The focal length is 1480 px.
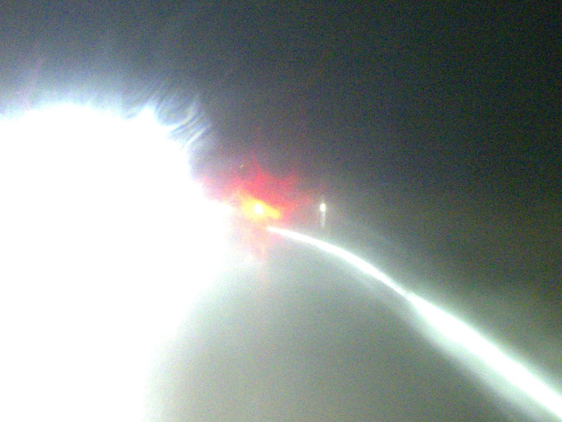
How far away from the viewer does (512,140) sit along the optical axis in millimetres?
38565

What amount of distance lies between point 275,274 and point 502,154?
50.0ft

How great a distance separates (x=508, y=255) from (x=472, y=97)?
683 inches

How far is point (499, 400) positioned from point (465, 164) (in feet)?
107

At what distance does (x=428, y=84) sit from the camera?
163 feet

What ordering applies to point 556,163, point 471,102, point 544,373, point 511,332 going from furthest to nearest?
point 471,102 → point 556,163 → point 511,332 → point 544,373

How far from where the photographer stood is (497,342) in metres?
13.5

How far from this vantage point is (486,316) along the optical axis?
46.4 feet

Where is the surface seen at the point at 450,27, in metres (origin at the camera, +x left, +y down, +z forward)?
(-5.60, -6.03, 49.10)

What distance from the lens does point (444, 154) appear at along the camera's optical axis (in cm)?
4327

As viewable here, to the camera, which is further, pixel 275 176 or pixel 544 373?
pixel 275 176

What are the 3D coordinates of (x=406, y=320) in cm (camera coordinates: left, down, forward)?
(-138, 119, 1625)

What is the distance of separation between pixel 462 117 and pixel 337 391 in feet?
106

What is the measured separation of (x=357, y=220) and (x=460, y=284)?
20831mm

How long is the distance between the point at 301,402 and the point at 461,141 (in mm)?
32948

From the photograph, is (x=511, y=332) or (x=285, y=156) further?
(x=285, y=156)

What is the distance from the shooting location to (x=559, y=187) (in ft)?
105

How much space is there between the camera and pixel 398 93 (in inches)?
1976

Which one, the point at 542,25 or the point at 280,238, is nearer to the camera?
the point at 280,238

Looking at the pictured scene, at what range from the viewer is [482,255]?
2590 cm

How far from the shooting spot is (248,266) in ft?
82.2

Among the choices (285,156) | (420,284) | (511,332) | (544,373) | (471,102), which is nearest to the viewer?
(544,373)

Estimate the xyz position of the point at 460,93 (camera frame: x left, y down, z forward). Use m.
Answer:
(-5.67, -3.67, 46.78)
